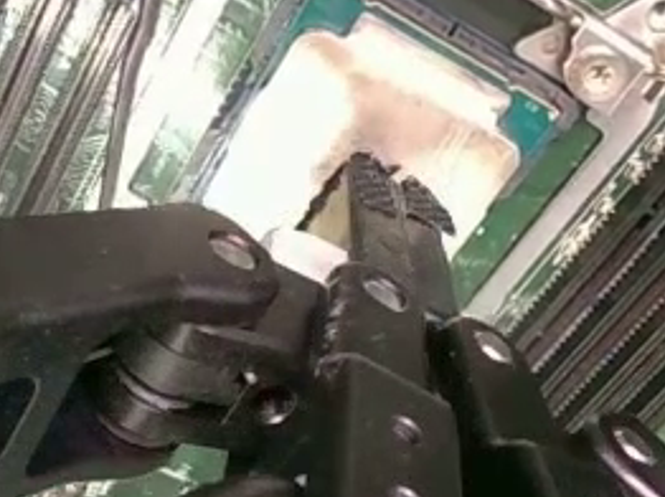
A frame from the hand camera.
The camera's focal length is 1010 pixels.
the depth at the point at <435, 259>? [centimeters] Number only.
14.8
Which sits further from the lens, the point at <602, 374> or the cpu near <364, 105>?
point at <602, 374>
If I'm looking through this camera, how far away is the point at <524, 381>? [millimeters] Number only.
126
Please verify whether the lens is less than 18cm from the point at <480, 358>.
yes
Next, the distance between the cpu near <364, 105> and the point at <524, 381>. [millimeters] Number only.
58
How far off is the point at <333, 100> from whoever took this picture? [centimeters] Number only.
16.3
